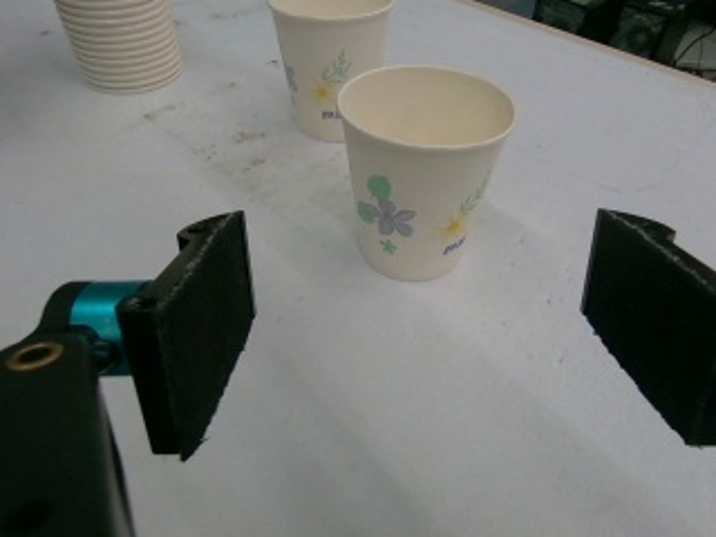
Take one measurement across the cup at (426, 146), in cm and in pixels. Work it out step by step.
Physical span ~ 9.7 cm
Edge pixels: (426, 68), (426, 278)
Span in pixels = 278 - 68 = 210 px
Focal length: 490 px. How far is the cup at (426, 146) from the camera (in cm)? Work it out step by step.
Distance from the camera = focal length * physical span / span in pixels = 490 * 9.7 / 210 = 22.6 cm
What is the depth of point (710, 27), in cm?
189.2
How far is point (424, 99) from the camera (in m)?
0.226
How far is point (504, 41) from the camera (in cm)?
45.4
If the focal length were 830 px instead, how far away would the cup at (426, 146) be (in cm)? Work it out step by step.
Distance from the camera = focal length * physical span / span in pixels = 830 * 9.7 / 210 = 38.3 cm
